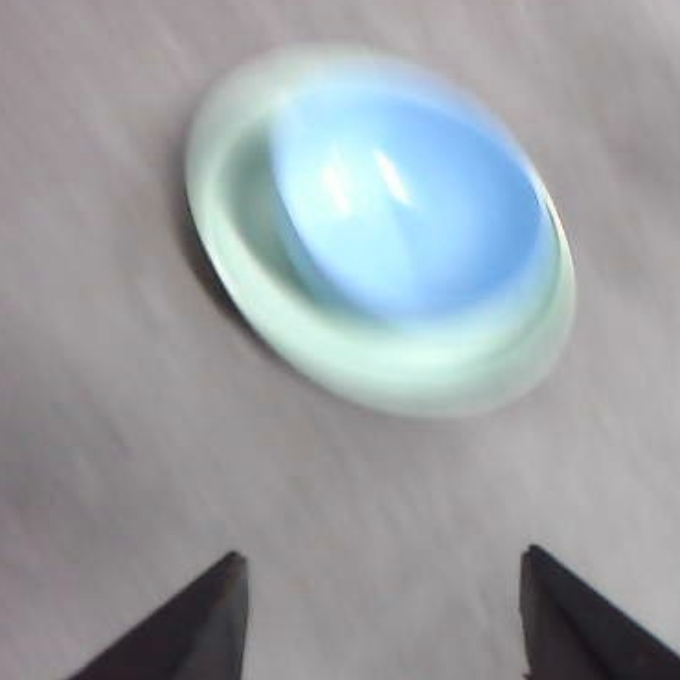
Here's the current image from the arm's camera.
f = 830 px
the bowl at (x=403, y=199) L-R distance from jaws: 0.3 inches right
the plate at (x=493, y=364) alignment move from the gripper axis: 2.2 inches right / 3.0 inches down
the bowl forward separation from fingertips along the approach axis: 13.8 inches
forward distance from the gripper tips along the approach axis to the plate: 12.0 inches
